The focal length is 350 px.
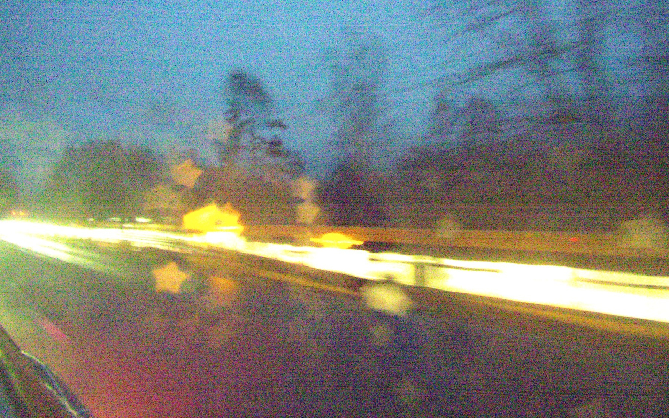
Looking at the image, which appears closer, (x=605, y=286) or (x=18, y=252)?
(x=605, y=286)

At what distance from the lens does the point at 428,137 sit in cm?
3547

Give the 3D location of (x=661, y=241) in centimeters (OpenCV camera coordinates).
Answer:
(765, 75, 801)

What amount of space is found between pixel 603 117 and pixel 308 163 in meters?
30.0

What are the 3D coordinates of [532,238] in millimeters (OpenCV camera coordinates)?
(5680, 824, 9726)

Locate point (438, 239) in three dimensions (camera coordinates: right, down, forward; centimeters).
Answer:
(361, 102, 1153)

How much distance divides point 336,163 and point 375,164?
3.54 m

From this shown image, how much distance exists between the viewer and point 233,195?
177 ft

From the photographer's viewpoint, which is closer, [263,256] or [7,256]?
[7,256]

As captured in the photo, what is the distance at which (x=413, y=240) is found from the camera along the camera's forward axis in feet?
39.7

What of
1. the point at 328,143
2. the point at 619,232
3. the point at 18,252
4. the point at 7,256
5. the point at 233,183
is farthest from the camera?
the point at 233,183

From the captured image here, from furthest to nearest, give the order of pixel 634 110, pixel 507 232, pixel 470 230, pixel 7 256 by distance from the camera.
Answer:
pixel 634 110 → pixel 7 256 → pixel 470 230 → pixel 507 232

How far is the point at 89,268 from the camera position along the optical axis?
976 cm

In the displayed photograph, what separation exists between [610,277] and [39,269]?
14.9 m

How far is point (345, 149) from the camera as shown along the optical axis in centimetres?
3214

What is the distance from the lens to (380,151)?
3421 cm

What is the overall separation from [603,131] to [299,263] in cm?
1577

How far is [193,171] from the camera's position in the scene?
5976 centimetres

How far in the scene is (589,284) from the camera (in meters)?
8.87

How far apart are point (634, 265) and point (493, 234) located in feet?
10.5

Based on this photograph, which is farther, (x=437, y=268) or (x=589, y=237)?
(x=437, y=268)

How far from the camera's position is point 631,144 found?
51.8ft

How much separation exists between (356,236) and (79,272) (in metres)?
8.93
